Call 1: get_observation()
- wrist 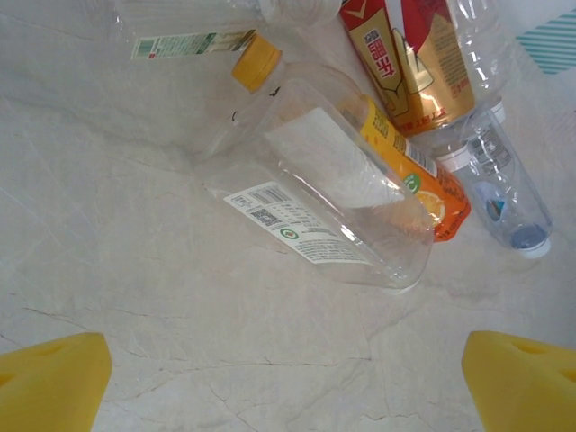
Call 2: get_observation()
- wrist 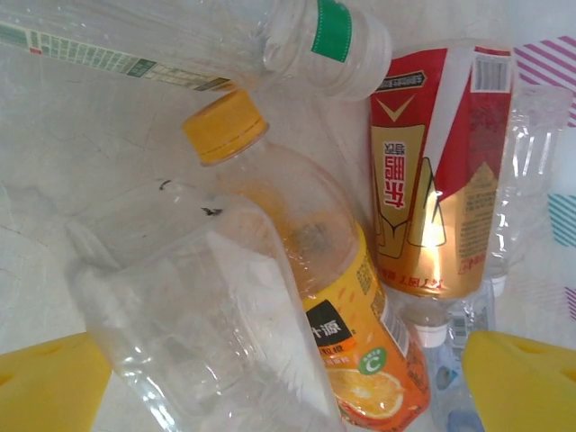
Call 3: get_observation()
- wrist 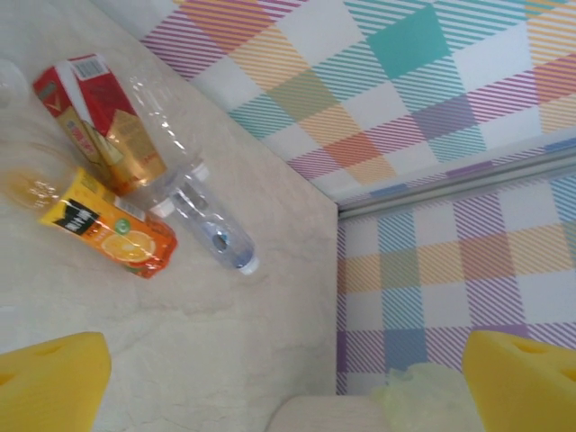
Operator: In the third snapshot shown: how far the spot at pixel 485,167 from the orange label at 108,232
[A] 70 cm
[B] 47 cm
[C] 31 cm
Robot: A
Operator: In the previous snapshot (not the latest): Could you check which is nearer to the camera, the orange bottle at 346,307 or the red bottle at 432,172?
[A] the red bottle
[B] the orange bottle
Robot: B
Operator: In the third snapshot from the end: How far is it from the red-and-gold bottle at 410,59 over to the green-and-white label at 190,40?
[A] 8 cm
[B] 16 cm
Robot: B
